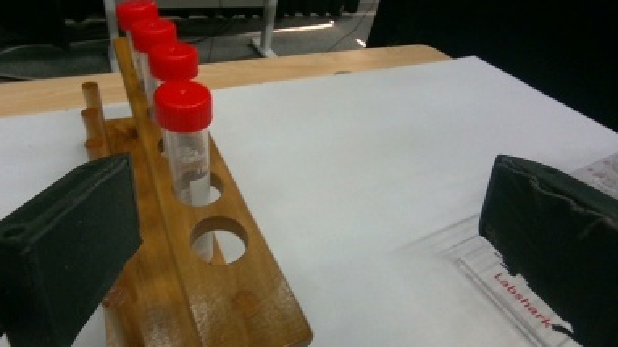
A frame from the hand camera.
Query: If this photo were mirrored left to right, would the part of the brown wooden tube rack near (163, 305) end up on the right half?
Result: Yes
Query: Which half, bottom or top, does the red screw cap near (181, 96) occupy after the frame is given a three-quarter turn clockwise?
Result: Bottom
